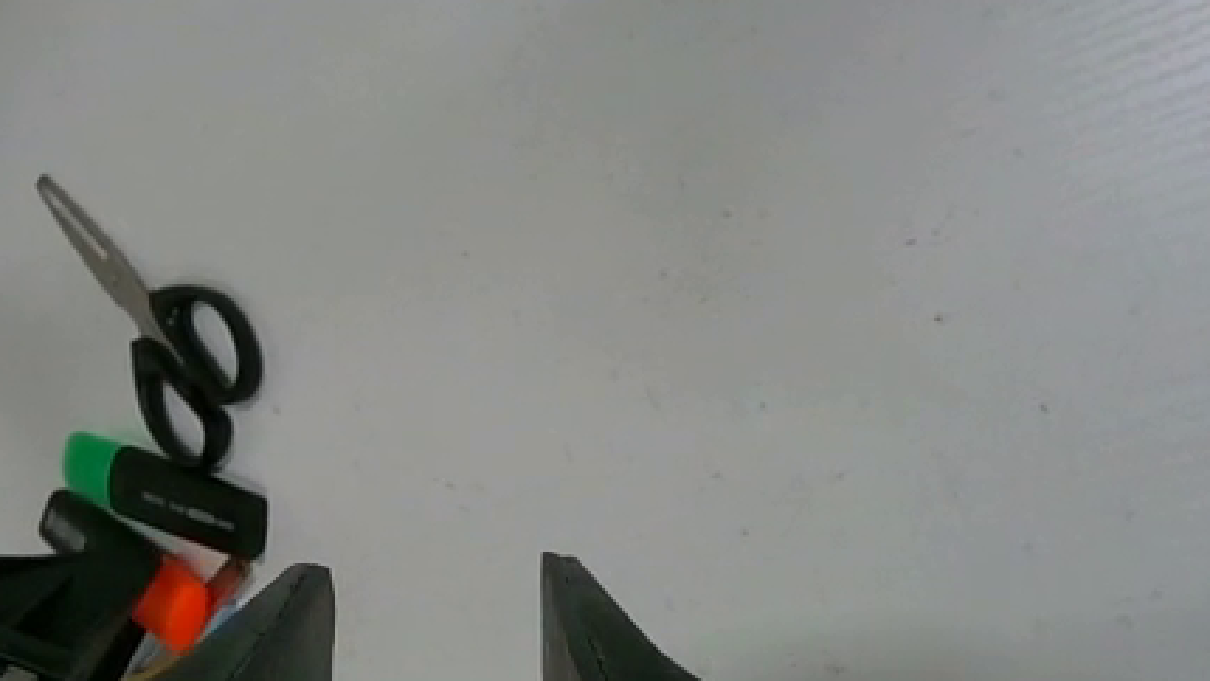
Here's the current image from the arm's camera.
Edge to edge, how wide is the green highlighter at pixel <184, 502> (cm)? Something like 2.5 centimetres.
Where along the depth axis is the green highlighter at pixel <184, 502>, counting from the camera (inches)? Close to 15.3 inches.
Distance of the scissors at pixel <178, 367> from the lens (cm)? That's 39.5 centimetres.
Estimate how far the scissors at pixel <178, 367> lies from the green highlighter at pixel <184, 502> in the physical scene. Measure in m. Around 0.048 metres.
